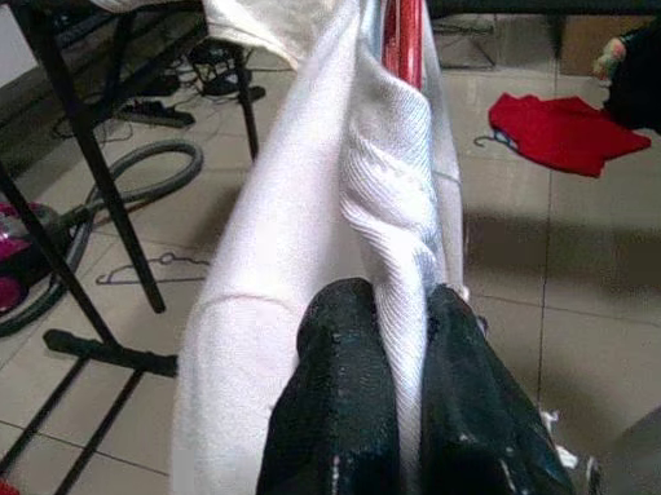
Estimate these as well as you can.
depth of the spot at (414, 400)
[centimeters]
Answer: 6.5 centimeters.
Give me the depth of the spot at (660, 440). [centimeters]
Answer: 43.5 centimeters.
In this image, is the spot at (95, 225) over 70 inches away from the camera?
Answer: No.
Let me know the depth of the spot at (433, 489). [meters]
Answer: 0.060 meters.
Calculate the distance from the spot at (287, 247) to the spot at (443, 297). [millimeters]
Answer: 58 millimeters.
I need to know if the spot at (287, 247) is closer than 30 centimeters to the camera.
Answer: Yes.
